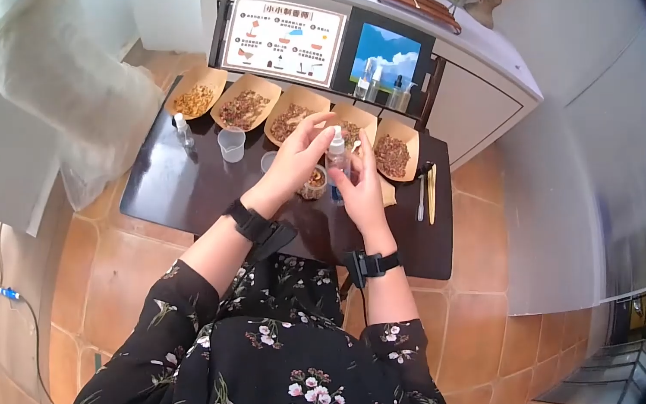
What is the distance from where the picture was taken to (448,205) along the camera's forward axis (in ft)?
2.153

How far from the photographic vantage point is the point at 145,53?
4.505 ft

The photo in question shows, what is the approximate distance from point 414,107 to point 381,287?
0.547 meters

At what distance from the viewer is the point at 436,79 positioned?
0.677 m

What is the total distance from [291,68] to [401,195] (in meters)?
0.439

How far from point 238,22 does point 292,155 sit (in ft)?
1.676

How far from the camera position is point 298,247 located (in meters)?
0.662

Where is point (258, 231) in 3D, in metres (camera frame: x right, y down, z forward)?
(-0.085, 0.039, 0.343)

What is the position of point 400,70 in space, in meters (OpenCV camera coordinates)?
(0.227, -0.362, 0.657)

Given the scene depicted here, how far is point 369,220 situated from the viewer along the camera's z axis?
380 millimetres

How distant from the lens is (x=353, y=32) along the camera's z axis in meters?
0.598

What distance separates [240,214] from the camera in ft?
1.074

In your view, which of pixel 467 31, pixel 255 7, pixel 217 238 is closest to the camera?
pixel 217 238

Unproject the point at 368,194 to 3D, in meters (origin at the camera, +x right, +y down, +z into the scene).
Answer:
(0.067, -0.011, 0.385)

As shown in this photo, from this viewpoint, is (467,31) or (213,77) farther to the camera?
(467,31)

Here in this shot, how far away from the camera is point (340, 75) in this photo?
26.07 inches

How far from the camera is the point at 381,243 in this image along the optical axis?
38.0 cm

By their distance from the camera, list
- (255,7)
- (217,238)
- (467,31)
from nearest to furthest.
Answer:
(217,238) → (255,7) → (467,31)

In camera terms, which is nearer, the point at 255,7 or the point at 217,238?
the point at 217,238

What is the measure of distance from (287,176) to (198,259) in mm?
159

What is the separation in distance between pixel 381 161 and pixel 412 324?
37.8 cm

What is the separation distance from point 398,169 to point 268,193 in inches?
16.06

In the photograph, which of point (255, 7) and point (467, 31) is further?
point (467, 31)
